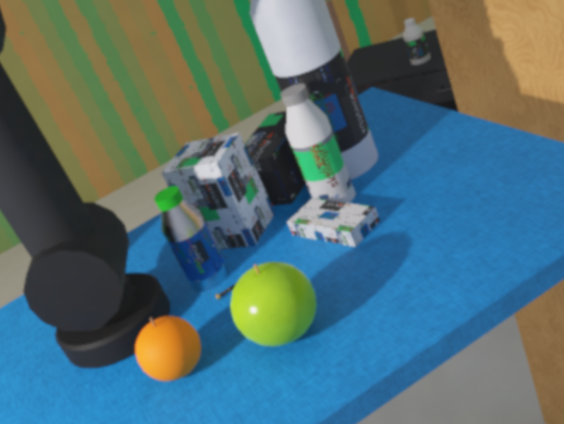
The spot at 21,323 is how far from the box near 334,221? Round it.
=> 44 centimeters
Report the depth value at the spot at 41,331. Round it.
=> 94 centimeters
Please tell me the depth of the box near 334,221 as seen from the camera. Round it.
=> 87 centimeters
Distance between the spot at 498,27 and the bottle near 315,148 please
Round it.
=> 39 centimeters
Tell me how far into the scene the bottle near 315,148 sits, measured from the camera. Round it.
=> 89 centimeters
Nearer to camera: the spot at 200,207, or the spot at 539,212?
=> the spot at 539,212
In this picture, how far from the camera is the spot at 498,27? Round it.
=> 110 centimeters
